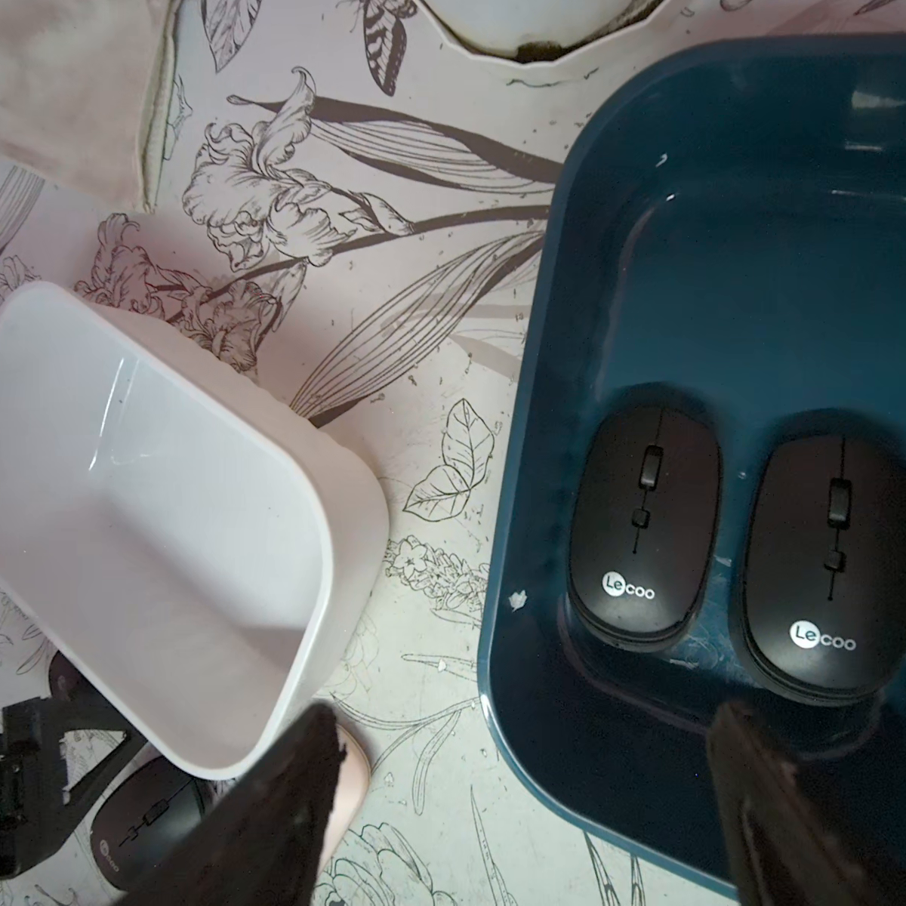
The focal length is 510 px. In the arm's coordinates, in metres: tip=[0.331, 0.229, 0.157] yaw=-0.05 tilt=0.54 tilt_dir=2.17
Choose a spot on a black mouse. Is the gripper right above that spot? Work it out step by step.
Black mouse: at (645, 517)
Spot straight below the gripper: (625, 570)
Error right in the picture ~ 0.007 m
Error up in the picture ~ 0.019 m
Picture right, in the arm's axes = (cos(yaw), sin(yaw)) = (cos(-0.05), sin(-0.05)) = (0.999, -0.050)
Picture up, in the arm's axes = (-sin(yaw), cos(yaw)) = (0.050, 0.999)
Move = error right * picture right + error up * picture up = 0.007 * (0.999, -0.050) + 0.019 * (0.050, 0.999) = (0.008, 0.019) m
Goal = tip + move = (0.331, 0.229) + (0.008, 0.019) = (0.339, 0.248) m
Distance to move = sqrt(0.008**2 + 0.019**2) = 0.021 m
Lined up (within 0.02 m)? 0.021 >= 0.02, so no
